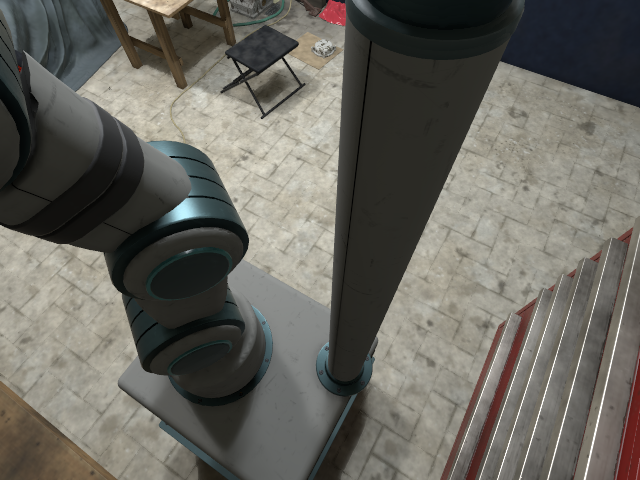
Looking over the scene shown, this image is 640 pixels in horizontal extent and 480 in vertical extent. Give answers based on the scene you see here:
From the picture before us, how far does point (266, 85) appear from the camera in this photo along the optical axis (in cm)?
227.7

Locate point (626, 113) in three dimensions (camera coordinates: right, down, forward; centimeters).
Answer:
(172.1, -71.0, 214.0)

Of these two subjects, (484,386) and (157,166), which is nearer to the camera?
(157,166)

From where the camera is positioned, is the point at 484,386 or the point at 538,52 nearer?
the point at 484,386

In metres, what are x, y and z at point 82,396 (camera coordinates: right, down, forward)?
(-0.894, 0.589, 1.435)

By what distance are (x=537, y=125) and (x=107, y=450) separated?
98.50 inches

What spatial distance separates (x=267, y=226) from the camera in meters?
1.795

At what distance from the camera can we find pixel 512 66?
2.345 metres

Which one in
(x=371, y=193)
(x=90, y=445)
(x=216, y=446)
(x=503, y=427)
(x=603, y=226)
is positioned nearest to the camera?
(x=371, y=193)

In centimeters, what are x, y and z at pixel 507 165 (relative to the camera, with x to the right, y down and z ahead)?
(96.6, -38.4, 196.4)

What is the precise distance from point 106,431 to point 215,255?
4.782 feet

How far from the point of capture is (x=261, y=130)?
2097 mm

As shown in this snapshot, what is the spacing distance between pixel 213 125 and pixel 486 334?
172.4 cm

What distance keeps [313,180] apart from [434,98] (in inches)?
71.98

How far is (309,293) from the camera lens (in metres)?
1.629

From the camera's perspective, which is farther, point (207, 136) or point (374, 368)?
point (207, 136)

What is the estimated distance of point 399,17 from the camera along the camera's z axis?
0.338 feet

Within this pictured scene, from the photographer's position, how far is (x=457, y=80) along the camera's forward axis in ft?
0.368

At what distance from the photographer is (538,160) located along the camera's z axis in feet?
6.492

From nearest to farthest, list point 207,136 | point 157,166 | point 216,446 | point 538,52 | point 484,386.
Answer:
1. point 157,166
2. point 216,446
3. point 484,386
4. point 207,136
5. point 538,52

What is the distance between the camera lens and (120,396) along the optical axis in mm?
1434

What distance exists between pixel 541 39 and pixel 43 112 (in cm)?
264.4

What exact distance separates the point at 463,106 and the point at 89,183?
196 millimetres
